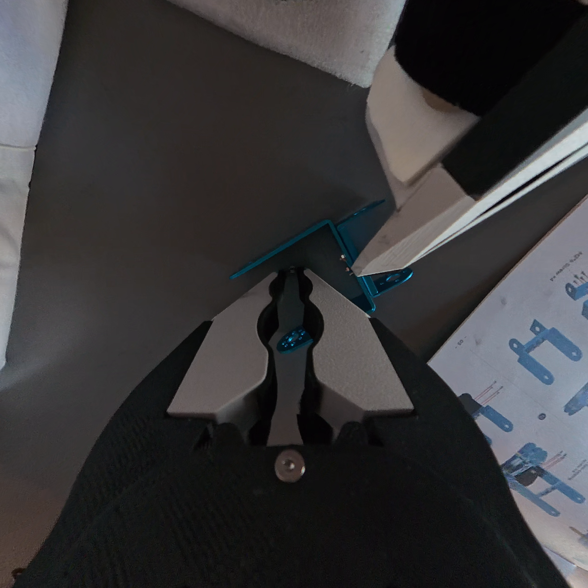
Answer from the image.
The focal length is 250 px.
Camera distance of the bracket at (343,246)? Answer in a sentence. -> The distance between the lens and the bracket at (343,246) is 0.133 meters.
From the bracket at (343,246), how far is pixel (250,221)? Answer in a sentence. -> The distance separating the bracket at (343,246) and pixel (250,221) is roughly 0.057 meters.
Give an estimate of the distance between pixel (176,407) and pixel (416,497). Answer in a sentence. -> The real-world distance between pixel (176,407) and pixel (416,497) is approximately 0.058 meters.
